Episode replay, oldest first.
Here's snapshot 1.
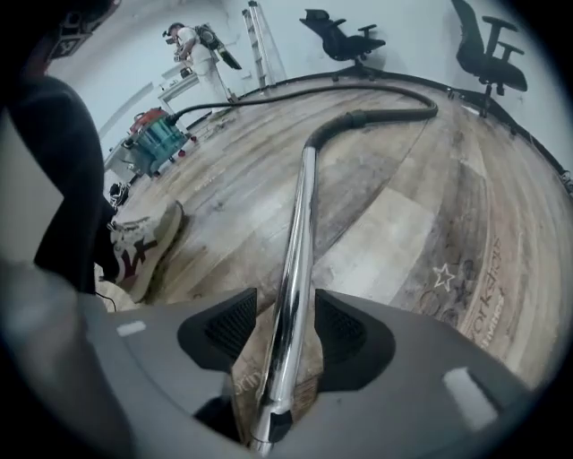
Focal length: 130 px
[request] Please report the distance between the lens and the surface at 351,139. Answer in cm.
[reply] 26.5 cm.
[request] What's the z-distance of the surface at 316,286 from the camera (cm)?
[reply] 14.8 cm.
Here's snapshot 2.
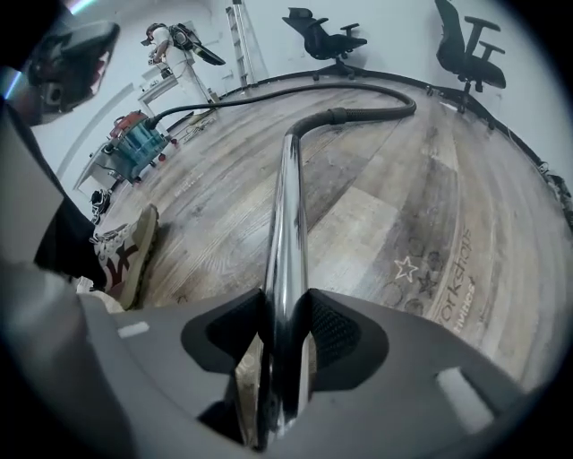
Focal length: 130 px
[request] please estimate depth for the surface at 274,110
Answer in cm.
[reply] 55.2 cm.
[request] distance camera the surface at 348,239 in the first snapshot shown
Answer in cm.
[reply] 16.3 cm.
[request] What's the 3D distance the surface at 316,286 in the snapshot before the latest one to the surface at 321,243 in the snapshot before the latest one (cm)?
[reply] 5.5 cm.
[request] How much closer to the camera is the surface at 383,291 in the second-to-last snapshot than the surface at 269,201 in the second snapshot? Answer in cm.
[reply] 12.9 cm.
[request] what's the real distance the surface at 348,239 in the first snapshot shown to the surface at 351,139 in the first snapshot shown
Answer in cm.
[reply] 25.2 cm.
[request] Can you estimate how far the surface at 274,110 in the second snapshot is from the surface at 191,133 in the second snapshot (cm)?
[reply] 70.3 cm.
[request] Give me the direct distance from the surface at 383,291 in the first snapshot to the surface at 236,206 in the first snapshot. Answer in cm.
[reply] 28.5 cm.
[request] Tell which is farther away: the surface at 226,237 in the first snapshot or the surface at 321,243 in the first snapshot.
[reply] The surface at 226,237 in the first snapshot.
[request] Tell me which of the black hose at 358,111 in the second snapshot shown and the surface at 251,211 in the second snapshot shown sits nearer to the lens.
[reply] The surface at 251,211 in the second snapshot shown.
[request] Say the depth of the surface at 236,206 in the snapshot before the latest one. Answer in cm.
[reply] 27.4 cm.
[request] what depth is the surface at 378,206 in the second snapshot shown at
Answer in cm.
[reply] 19.1 cm.
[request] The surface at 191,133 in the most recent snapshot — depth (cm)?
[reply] 78.1 cm.
